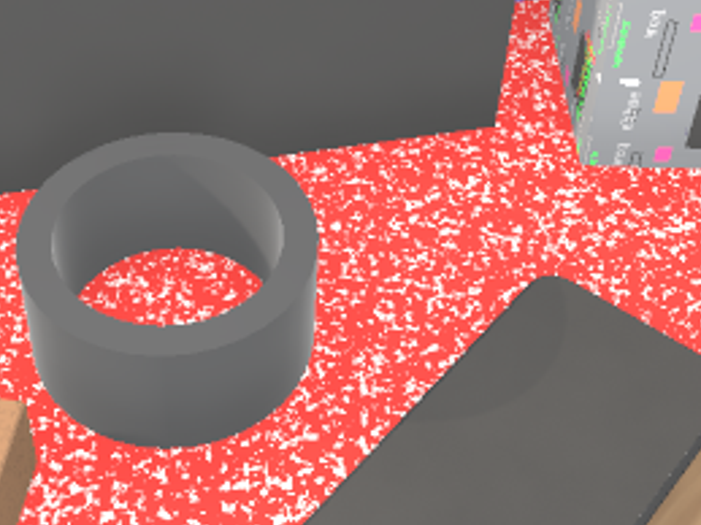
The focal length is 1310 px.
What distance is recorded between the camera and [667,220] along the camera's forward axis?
0.513 meters

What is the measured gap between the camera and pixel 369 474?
420 millimetres

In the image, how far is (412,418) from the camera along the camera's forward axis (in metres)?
0.435

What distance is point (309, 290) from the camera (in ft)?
1.394

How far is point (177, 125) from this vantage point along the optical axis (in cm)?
49.9
